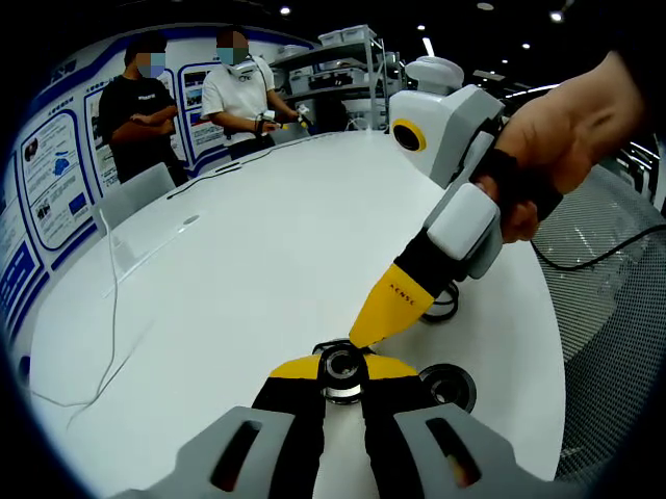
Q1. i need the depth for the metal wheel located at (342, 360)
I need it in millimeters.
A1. approximately 127 millimeters

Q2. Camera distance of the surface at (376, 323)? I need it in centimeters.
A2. approximately 10.0 centimeters

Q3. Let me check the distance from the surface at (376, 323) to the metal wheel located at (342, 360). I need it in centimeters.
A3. approximately 4.6 centimeters

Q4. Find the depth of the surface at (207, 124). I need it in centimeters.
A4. approximately 171.9 centimeters

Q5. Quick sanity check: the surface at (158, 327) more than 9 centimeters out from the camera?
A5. yes

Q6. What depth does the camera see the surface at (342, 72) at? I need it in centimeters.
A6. approximately 179.5 centimeters

